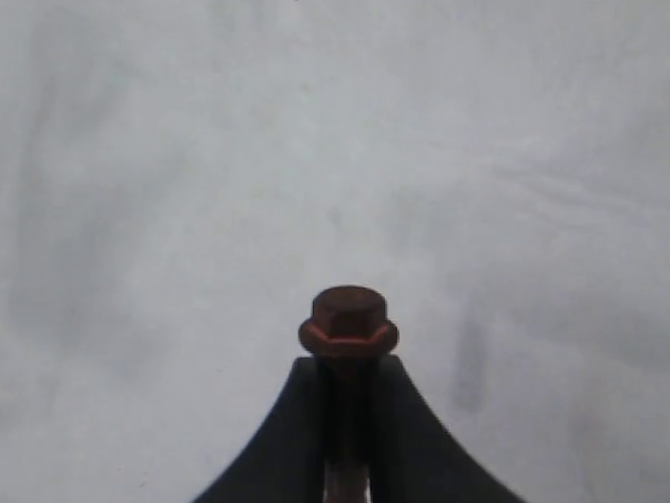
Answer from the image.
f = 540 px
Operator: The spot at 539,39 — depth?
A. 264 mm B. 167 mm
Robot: B
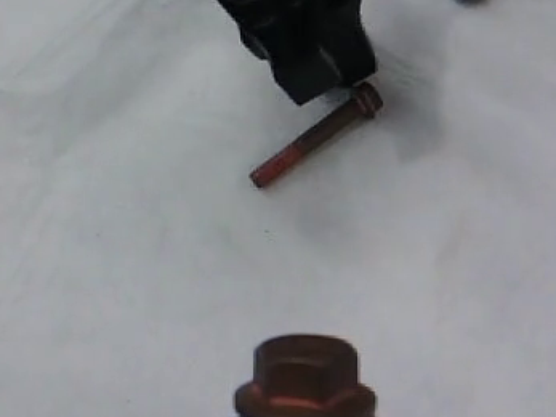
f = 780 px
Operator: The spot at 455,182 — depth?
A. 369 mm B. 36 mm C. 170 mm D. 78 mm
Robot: A
